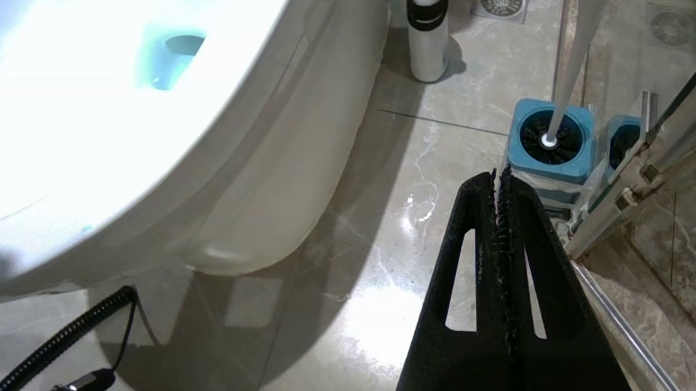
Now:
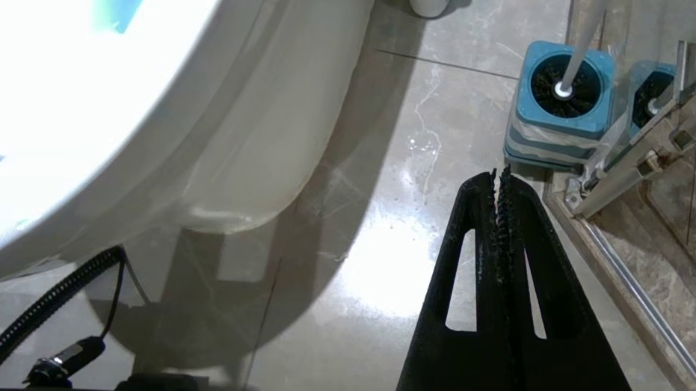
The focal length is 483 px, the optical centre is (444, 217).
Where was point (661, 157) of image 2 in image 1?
[636, 193]
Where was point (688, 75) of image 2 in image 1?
[652, 119]
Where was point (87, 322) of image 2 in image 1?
[96, 361]
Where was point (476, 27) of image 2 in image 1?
[470, 90]
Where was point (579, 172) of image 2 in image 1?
[567, 217]
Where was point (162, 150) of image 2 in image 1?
[201, 178]
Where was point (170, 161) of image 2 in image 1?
[206, 190]
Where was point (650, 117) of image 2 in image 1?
[623, 158]
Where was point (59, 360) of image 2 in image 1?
[73, 388]
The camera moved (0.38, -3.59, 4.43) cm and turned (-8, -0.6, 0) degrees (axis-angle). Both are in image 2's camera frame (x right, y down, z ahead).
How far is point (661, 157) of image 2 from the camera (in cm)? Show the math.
In image 1: (636, 193)
Lens distortion: small
Without the rotation = (636, 193) rotated by (8, 0.6, 0) degrees = (645, 124)
Parallax in y = 124 - 157 = -33 px
Pixels from centre = 124 - 217 = -93 px
Depth = (focal length * move down - pixels from centre * move ahead) / parallax = (483 * (-3.59) - (-93) * 4.43) / (-33) = (-1733.97 - (-411.99)) / (-33) = -1321.98 / (-33) = 40.1 cm
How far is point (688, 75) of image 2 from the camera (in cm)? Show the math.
In image 1: (652, 119)
Lens distortion: small
Without the rotation = (652, 119) rotated by (8, 0.6, 0) degrees = (666, 46)
Parallax in y = 46 - 75 = -29 px
Pixels from centre = 46 - 217 = -171 px
Depth = (focal length * move down - pixels from centre * move ahead) / parallax = (483 * (-3.59) - (-171) * 4.43) / (-29) = (-1733.97 - (-757.53)) / (-29) = -976.44 / (-29) = 33.7 cm
